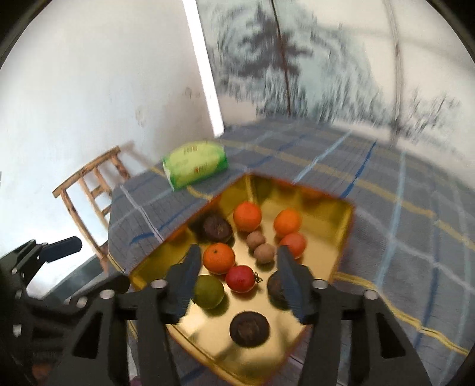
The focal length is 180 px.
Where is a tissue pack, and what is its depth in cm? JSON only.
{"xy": [194, 167], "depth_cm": 36.1}
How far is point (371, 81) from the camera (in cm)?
43.2
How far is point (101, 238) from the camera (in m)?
0.854
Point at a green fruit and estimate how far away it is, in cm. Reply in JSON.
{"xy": [208, 292], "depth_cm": 16.3}
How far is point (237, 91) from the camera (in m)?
0.885
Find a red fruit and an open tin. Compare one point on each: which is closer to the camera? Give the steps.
Red fruit: pixel (240, 278), depth ≈ 17.7 cm
Open tin: pixel (335, 213), depth ≈ 22.8 cm
Compare the depths: 17.7 < 22.8
Answer: red fruit
